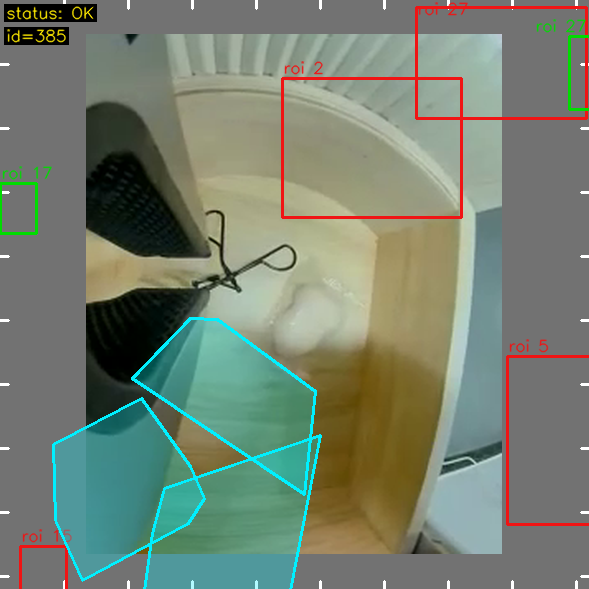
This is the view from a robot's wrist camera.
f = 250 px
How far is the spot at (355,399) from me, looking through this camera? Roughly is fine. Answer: 23 cm
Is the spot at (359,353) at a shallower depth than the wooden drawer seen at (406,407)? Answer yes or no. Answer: no
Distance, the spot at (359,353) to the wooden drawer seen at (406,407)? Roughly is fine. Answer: 7 cm
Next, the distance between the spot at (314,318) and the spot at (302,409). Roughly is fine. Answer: 9 cm
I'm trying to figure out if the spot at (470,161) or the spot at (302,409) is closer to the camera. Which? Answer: the spot at (470,161)
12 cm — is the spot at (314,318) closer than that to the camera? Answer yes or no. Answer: no
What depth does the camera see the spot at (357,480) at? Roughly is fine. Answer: 21 cm
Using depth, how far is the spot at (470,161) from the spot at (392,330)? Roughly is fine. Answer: 14 cm
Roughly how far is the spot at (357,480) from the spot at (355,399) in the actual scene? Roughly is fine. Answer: 8 cm
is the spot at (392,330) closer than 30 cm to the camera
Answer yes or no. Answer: yes
